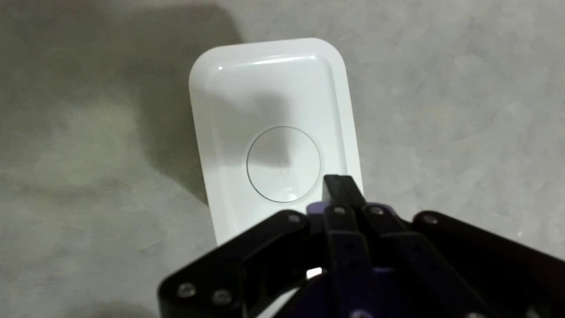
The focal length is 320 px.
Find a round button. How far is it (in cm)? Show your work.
Position in the image: (283, 163)
Opposite edges: (277, 126), (289, 202)
Size in the image = sqrt((289 - 277)^2 + (202 - 126)^2) = 77 px
Physical size ≈ 5.0 cm
Depth = focal length * physical size / size in the image = 320 * 5.0 / 77 = 20.8 cm
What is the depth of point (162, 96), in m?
0.34
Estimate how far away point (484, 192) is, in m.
0.45
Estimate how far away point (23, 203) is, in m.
0.32
